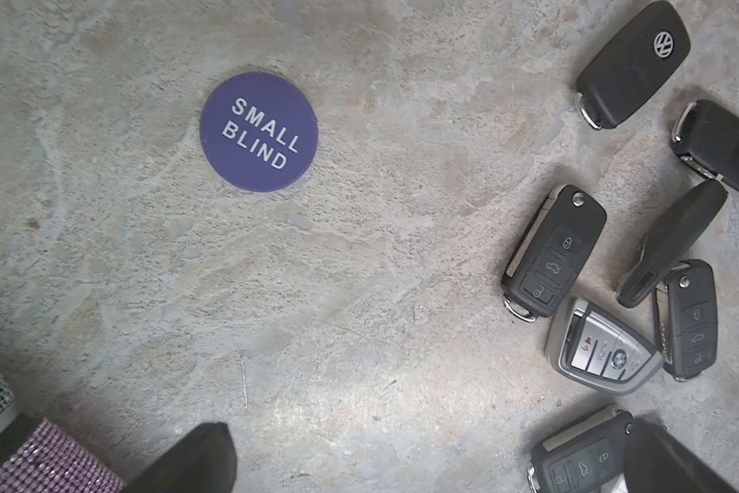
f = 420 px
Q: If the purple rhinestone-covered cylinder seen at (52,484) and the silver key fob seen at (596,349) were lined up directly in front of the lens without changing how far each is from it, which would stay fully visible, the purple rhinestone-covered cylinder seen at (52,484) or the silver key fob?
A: the purple rhinestone-covered cylinder
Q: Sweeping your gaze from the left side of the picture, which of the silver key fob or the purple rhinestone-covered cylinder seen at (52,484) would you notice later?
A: the silver key fob
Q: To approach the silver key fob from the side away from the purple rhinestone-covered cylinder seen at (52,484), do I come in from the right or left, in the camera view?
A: right
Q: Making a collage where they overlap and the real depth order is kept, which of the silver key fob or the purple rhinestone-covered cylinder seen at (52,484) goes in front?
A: the purple rhinestone-covered cylinder
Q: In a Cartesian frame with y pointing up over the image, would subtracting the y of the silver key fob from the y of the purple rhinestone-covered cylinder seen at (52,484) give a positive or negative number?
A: negative
